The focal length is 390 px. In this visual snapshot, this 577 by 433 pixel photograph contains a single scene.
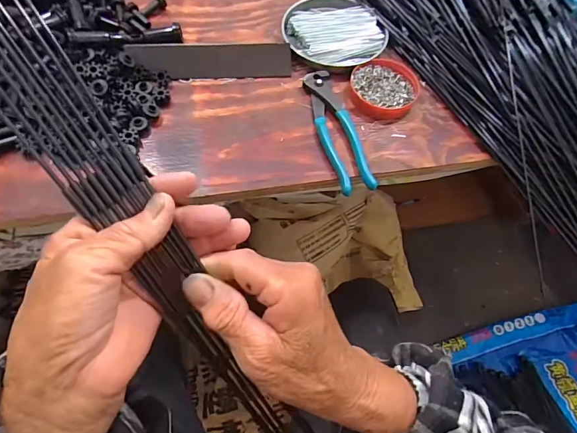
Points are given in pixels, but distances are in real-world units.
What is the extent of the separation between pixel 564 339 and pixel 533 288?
0.468 feet

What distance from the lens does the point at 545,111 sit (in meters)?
0.422

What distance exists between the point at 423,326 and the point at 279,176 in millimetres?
906

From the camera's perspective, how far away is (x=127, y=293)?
23.6 centimetres

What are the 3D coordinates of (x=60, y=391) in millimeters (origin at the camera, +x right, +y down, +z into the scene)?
(-110, 84, 187)

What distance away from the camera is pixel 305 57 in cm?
48.6

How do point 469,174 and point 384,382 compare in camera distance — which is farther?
point 469,174

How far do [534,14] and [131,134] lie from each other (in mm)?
481

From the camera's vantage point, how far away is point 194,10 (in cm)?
52.4

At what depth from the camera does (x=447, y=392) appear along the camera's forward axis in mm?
235

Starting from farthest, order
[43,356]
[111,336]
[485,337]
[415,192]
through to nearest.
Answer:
1. [415,192]
2. [485,337]
3. [111,336]
4. [43,356]

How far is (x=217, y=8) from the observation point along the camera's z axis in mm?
526

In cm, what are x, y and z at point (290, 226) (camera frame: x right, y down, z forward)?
(0.4, 2.2, 90.0)

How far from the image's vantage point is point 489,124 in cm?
44.4

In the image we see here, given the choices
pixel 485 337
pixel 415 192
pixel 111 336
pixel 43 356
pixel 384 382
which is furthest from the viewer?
pixel 415 192

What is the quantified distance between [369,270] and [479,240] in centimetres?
35.7

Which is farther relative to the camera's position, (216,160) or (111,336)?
(216,160)

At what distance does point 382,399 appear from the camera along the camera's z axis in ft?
0.789

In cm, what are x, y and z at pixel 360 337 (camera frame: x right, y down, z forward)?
(10.9, 18.2, 58.5)

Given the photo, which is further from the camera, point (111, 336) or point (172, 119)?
point (172, 119)

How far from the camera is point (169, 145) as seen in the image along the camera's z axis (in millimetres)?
422

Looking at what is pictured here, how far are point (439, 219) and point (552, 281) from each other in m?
0.336

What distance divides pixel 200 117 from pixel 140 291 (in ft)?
0.838
